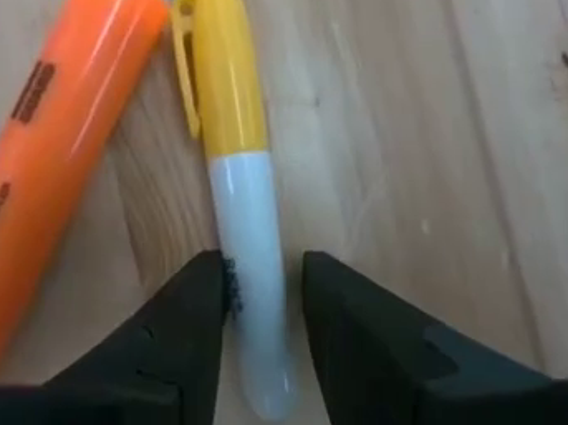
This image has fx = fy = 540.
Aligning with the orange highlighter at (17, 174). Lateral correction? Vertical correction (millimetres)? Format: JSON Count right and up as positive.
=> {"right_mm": -40, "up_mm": 27}
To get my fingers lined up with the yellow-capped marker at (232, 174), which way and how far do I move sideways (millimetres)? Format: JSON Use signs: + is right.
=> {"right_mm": -7}
